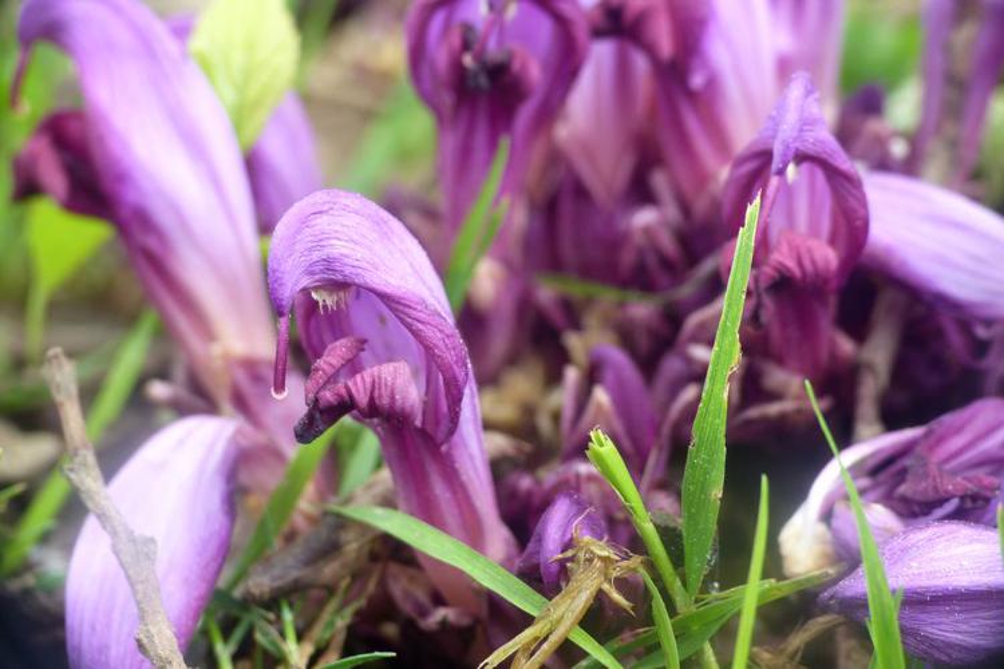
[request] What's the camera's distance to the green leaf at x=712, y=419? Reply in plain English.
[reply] The green leaf at x=712, y=419 sits about 0.151 meters away.
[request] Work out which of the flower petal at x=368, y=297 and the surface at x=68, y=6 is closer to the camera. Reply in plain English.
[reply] That would be the flower petal at x=368, y=297.
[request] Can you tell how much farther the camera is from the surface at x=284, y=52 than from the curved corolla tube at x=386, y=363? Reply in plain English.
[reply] The surface at x=284, y=52 is 0.046 meters farther back.
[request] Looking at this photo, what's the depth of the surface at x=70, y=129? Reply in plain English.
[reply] The depth is 0.197 meters.
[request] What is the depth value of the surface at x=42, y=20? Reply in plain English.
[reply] Roughly 0.192 meters.
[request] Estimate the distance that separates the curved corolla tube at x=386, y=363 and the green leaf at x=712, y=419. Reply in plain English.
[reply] About 0.030 meters, straight-line.
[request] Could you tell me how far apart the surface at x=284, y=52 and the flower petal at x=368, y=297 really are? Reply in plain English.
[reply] ~0.054 meters
